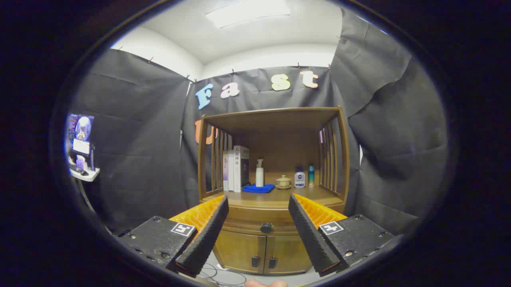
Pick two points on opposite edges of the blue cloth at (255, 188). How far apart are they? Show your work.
True size ≈ 15.5 cm
Endpoints: (243, 188), (274, 188)
Size in the image = 274 - 243 = 31 px
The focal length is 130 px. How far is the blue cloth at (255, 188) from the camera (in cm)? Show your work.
Depth = focal length · true size / size in the image = 130 · 15.5 / 31 = 65.0 cm
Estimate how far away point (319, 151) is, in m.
0.681
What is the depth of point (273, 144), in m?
0.758
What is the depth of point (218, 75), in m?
1.396
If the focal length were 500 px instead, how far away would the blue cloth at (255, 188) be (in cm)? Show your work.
Depth = focal length · true size / size in the image = 500 · 15.5 / 31 = 250.0 cm
